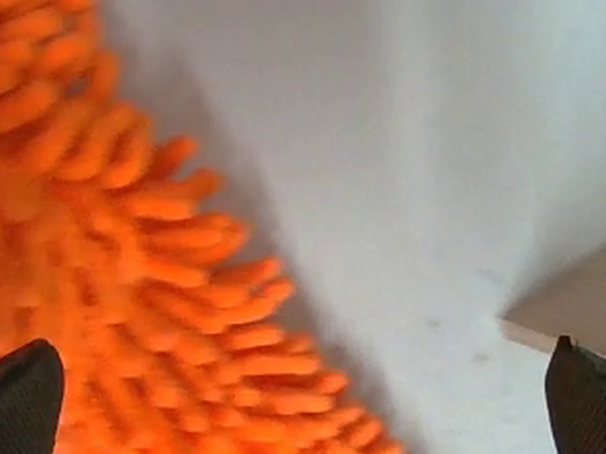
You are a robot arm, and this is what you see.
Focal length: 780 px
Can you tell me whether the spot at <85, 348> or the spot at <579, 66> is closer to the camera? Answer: spot at <85, 348>
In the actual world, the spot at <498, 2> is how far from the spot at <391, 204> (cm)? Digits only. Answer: 9.1
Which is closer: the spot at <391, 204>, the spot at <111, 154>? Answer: spot at <111, 154>
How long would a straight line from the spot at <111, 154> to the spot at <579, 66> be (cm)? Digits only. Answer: 21.3
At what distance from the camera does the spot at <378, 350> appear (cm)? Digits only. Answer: 30.5
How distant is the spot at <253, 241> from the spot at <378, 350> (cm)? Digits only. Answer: 7.4
